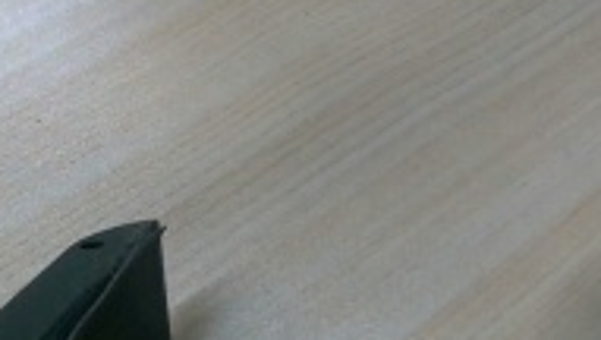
Give me the range from the camera to the surface at 514,105. A rough figure will do.
around 13cm

Which is at a greater distance from the camera, the surface at 533,48 or the surface at 218,319?
the surface at 533,48

Please report the distance between the lens and the surface at 95,108. A rough figure will do.
around 13cm

By how much does the camera's distance to the surface at 498,55 exceed its distance to the surface at 410,306? A rough figure will do.
around 3cm

